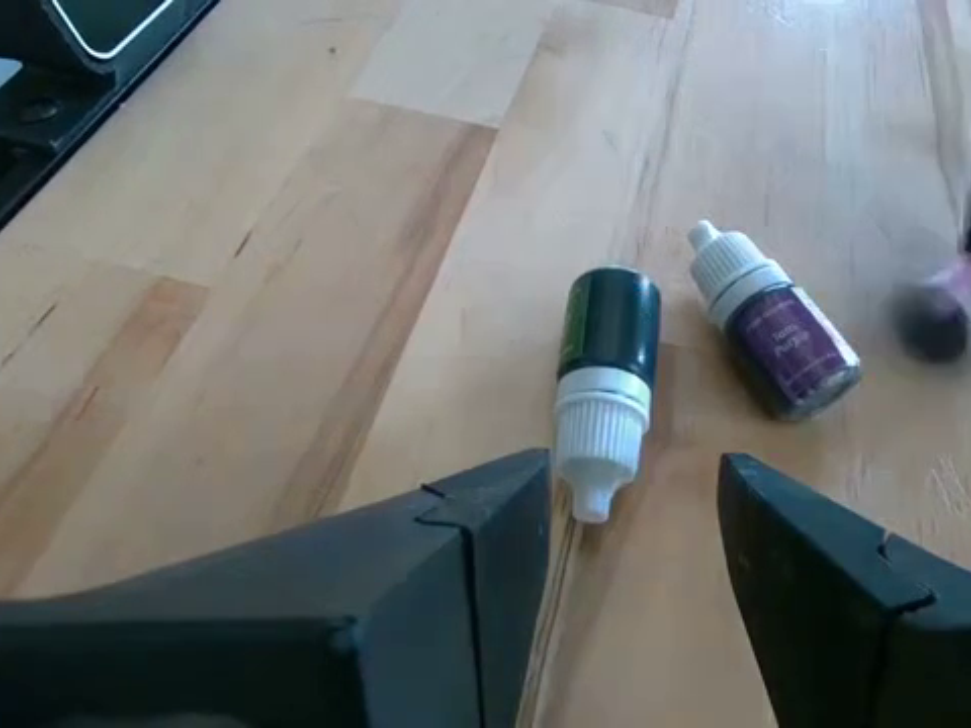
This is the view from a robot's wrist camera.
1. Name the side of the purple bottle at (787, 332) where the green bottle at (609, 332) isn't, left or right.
right
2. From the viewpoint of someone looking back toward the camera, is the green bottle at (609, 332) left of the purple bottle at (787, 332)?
no
